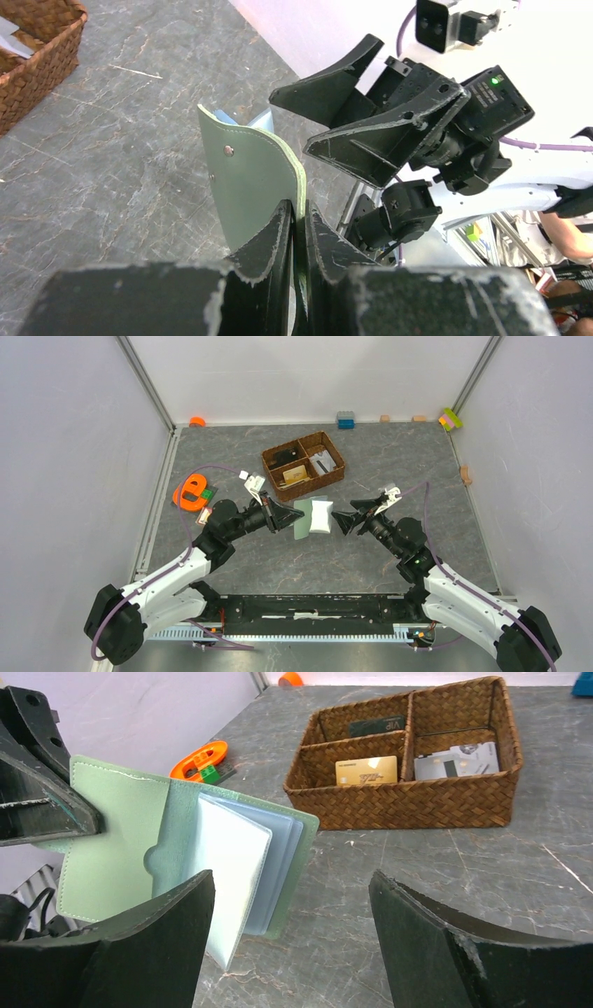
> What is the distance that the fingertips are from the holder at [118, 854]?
Approximately 4.4 inches.
